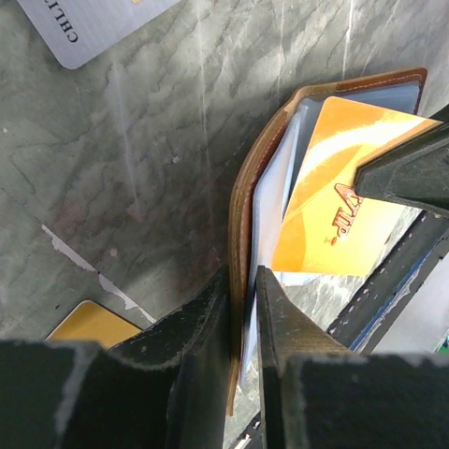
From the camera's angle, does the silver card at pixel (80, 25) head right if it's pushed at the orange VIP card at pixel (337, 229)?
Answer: yes
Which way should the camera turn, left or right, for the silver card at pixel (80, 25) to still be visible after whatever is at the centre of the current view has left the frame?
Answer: left
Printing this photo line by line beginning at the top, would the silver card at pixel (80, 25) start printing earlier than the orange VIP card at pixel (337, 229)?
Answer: yes
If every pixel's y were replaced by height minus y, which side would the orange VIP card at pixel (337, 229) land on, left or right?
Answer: right
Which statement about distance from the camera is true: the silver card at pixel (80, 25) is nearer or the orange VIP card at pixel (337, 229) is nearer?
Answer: the silver card is nearer
